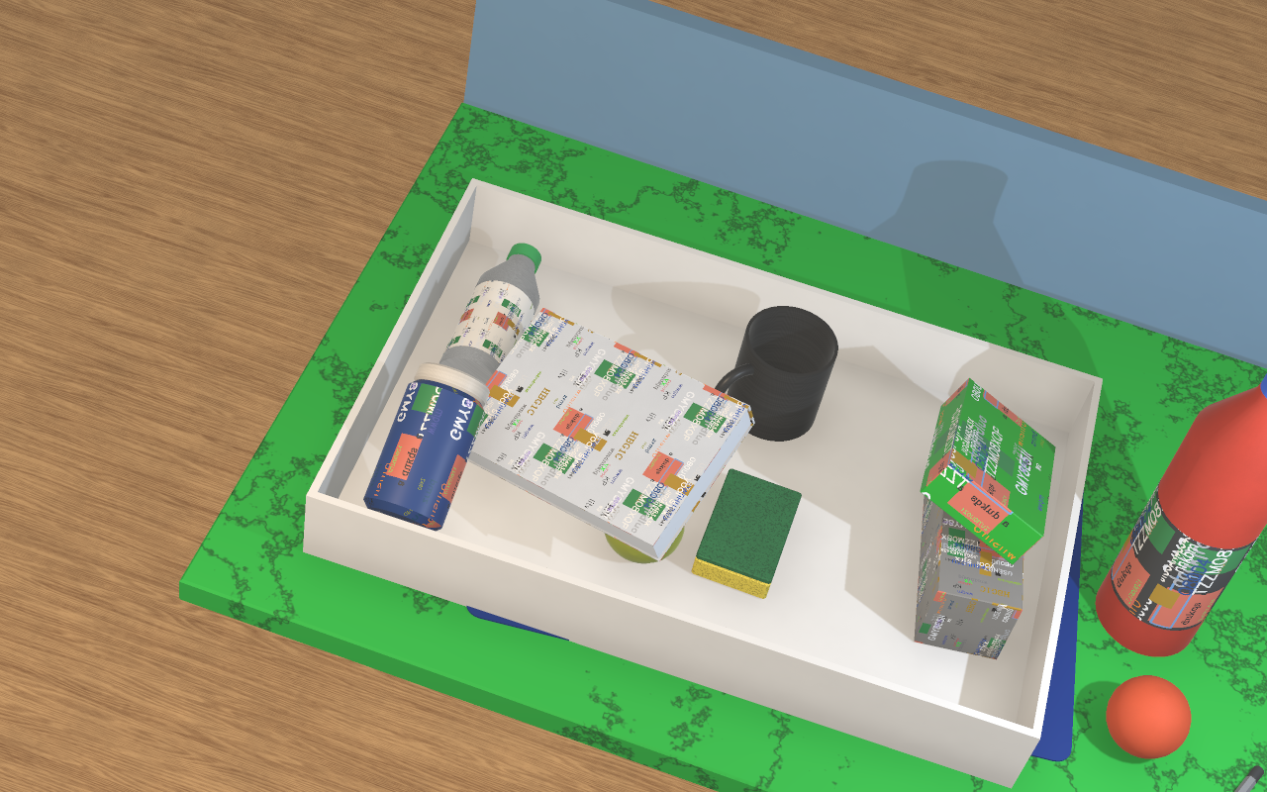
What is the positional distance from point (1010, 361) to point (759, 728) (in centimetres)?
43.7

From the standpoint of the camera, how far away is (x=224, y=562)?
1.629 meters

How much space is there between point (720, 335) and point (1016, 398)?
0.910ft

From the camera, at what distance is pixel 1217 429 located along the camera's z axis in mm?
1549

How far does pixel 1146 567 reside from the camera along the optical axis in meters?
1.652

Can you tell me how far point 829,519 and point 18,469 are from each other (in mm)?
1251

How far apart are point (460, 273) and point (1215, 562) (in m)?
0.721

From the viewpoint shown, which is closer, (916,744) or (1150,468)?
(916,744)

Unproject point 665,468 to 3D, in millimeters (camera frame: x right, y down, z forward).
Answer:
(26, 58, 1624)

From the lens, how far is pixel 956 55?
342.8 centimetres

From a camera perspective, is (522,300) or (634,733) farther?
(522,300)

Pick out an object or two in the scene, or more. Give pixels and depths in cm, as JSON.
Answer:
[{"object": "book", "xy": [606, 433], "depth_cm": 165.2}, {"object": "bottle", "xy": [496, 315], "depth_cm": 176.7}]

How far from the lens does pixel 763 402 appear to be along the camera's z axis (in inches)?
69.61

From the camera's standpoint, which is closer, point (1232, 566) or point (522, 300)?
point (1232, 566)

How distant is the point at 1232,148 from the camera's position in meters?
3.380

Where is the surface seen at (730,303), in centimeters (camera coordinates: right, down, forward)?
(9.0, -8.6, 186.9)

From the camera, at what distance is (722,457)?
5.385 ft

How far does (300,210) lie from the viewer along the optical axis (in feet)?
9.662
